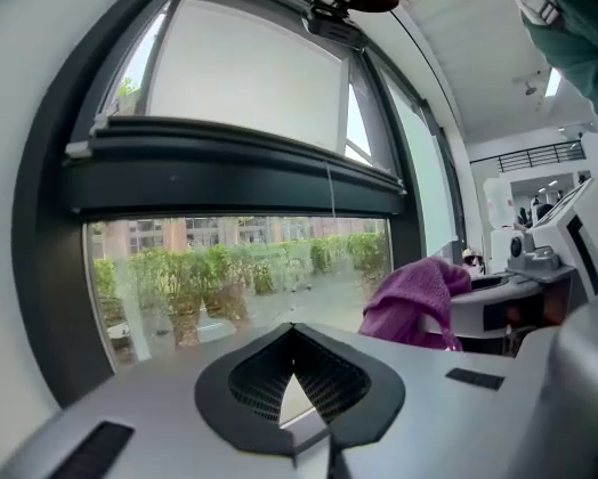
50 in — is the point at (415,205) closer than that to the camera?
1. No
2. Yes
2
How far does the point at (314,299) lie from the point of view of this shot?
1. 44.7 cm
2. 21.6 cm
1
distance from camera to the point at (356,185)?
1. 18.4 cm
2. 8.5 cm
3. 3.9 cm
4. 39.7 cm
4
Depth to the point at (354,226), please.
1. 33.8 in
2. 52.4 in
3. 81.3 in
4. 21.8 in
4
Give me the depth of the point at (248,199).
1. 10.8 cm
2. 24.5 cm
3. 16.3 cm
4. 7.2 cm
2
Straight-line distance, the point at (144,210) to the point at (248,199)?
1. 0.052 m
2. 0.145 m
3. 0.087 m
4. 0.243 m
2
